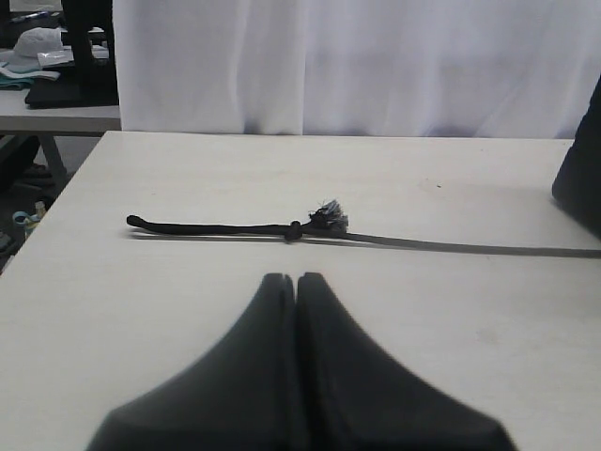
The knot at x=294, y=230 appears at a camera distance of 46 cm.
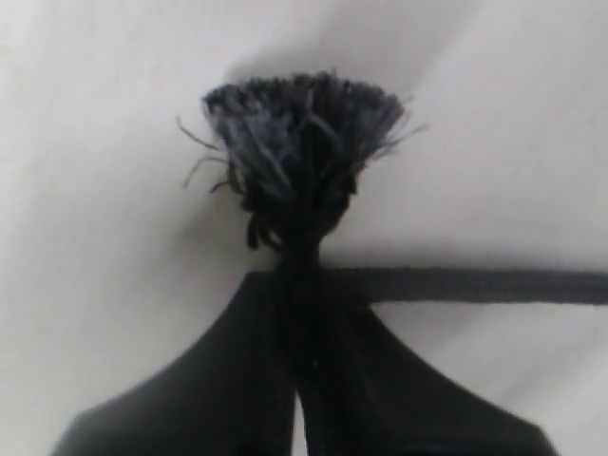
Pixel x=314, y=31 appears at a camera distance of 9 cm.
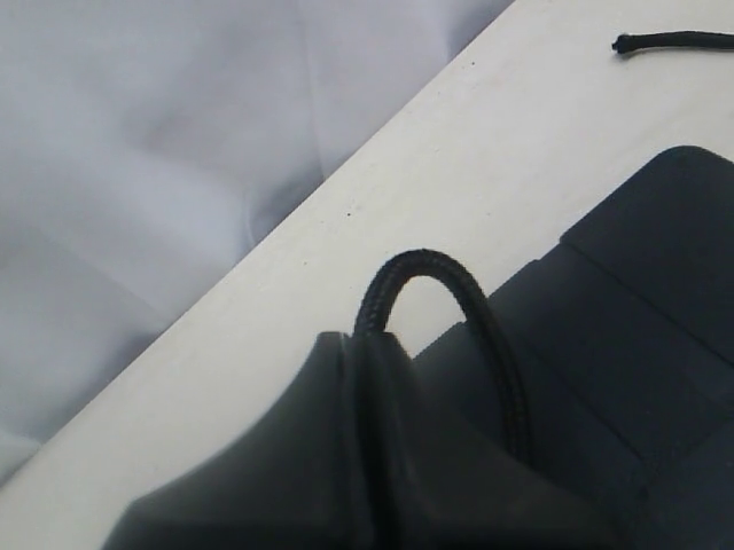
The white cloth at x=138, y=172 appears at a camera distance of 34 cm.
